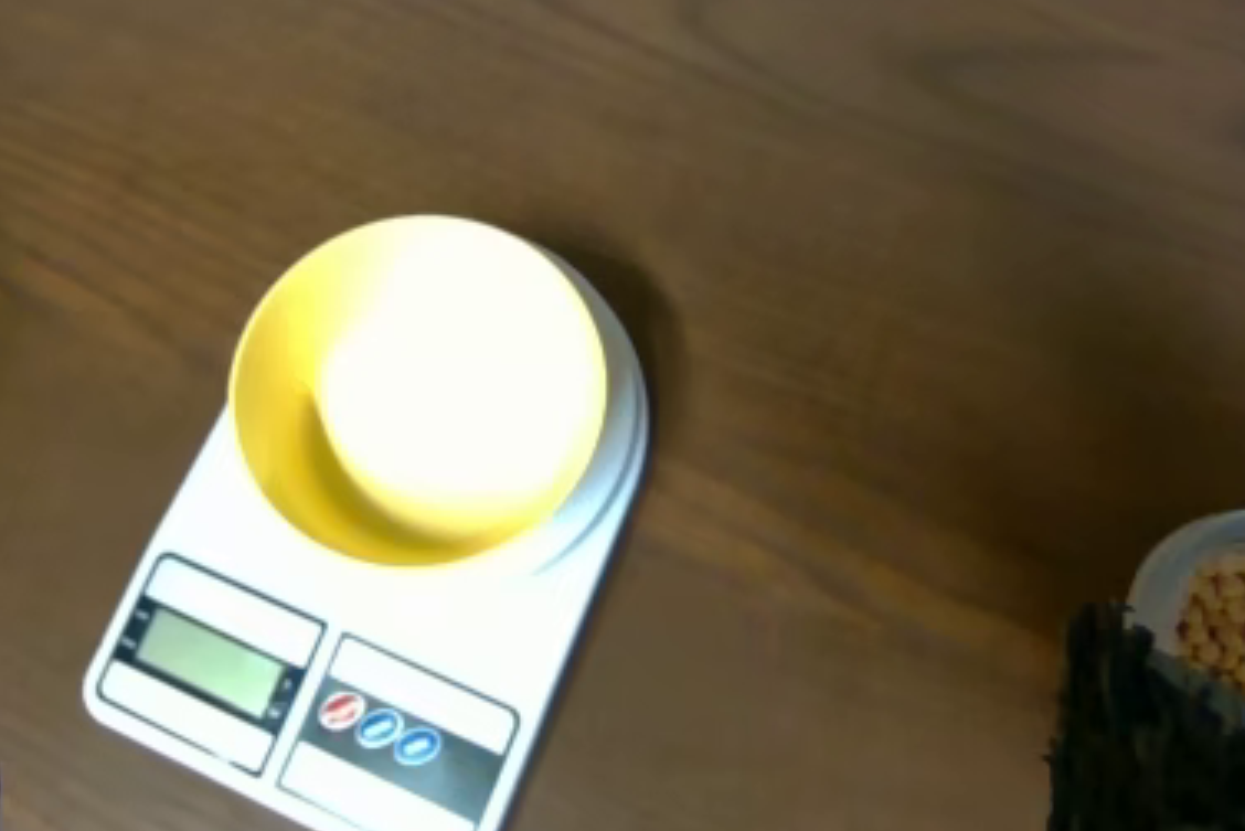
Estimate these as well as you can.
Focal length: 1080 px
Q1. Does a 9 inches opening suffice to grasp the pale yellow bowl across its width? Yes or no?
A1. Yes

